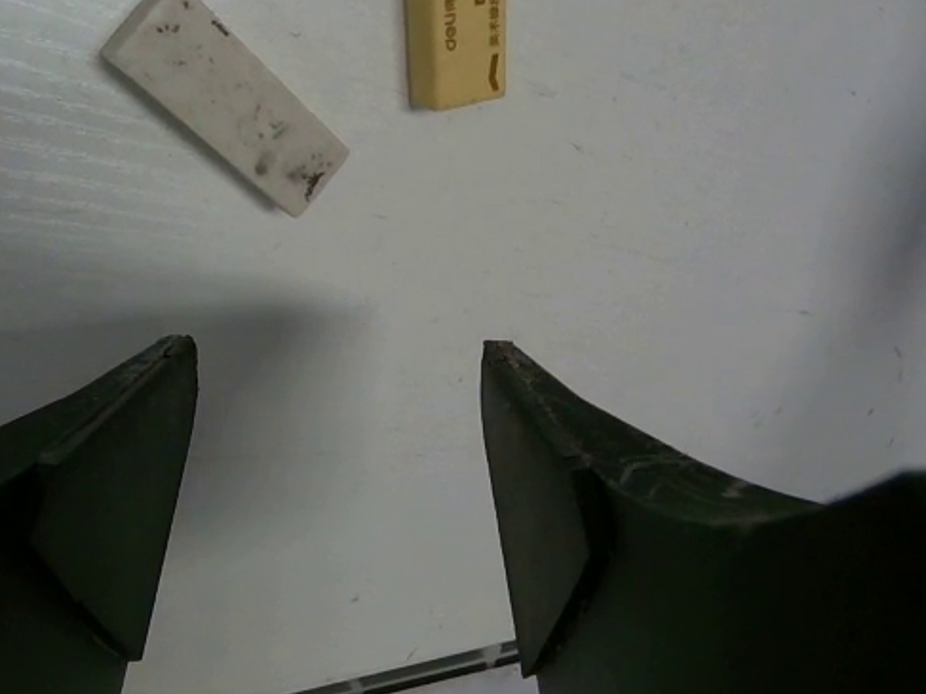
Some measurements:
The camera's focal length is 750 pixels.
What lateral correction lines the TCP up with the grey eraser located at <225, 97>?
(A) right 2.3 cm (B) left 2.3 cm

B

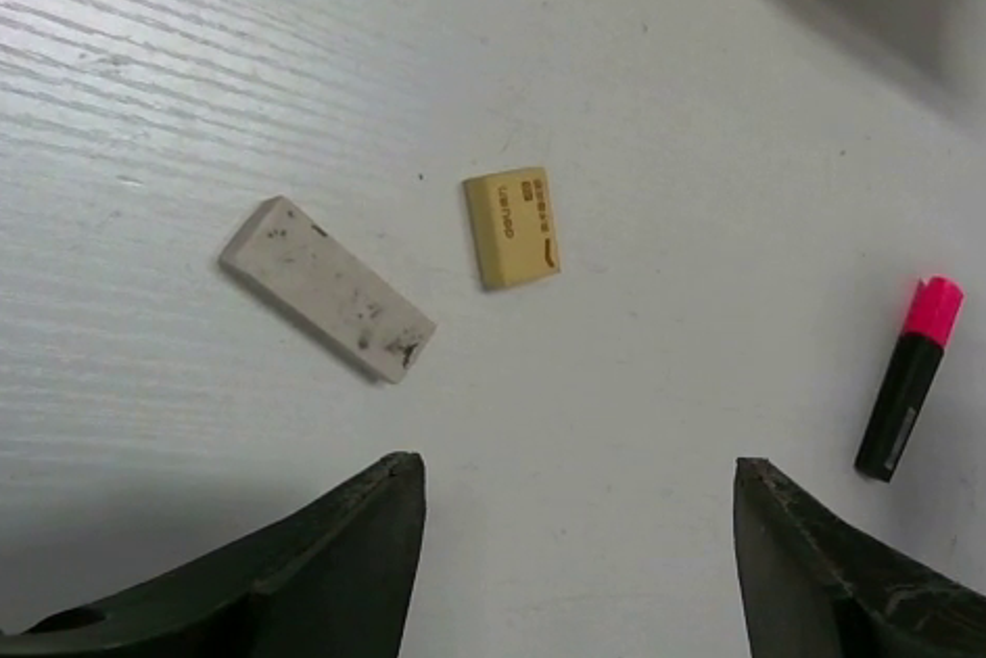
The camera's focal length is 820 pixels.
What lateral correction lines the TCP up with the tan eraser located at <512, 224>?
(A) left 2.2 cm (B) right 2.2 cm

A

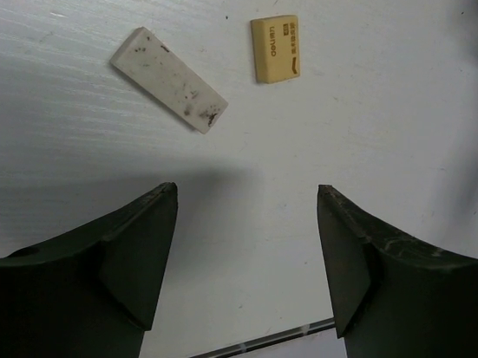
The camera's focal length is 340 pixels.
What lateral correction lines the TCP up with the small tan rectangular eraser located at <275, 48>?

right 1.4 cm

